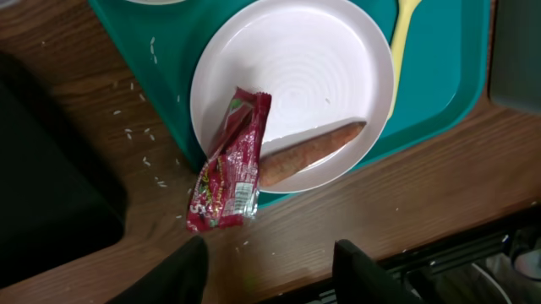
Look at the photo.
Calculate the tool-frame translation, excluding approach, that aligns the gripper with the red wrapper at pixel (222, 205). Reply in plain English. The sideways and vertical offset from the gripper's axis to the red wrapper at pixel (222, 205) is 4.3 cm left and 7.9 cm down.
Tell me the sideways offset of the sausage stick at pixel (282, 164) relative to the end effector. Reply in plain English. Measured sideways from the fingers, the position of the sausage stick at pixel (282, 164) is 1.2 cm right.
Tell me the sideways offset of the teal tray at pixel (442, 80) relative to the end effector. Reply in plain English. Measured sideways from the fingers, the position of the teal tray at pixel (442, 80) is 18.1 cm right.
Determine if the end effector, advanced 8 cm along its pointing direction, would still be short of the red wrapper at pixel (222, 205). Yes
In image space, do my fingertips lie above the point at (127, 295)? Yes.
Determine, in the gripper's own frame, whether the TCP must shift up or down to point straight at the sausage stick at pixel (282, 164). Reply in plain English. In the gripper frame, the vertical direction toward the sausage stick at pixel (282, 164) is down.
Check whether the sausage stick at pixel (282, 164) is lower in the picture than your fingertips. No.
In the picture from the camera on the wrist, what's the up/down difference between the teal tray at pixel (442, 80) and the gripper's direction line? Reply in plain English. From the hand camera's perspective, the teal tray at pixel (442, 80) is offset from the gripper centerline by 1.4 cm up.
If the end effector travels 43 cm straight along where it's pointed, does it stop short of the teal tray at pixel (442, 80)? No
